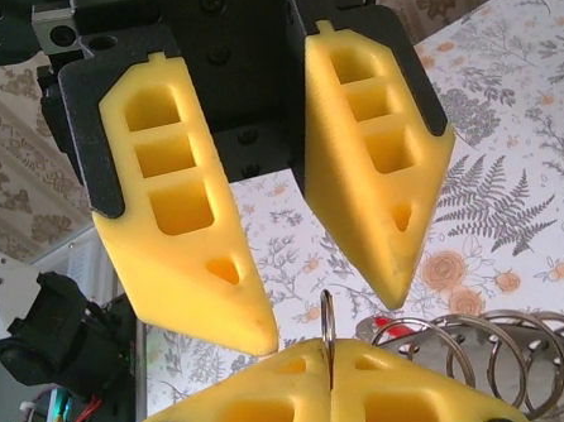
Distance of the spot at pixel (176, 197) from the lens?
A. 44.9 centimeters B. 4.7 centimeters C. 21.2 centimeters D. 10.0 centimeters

D. 10.0 centimeters

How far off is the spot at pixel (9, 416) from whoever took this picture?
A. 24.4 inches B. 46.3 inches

A. 24.4 inches

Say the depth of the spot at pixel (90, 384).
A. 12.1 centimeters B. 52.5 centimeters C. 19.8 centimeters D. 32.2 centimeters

B. 52.5 centimeters

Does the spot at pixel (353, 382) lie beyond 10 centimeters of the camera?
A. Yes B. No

B. No

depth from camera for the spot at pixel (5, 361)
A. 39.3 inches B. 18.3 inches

B. 18.3 inches

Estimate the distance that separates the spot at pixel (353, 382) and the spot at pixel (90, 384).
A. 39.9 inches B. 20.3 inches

B. 20.3 inches

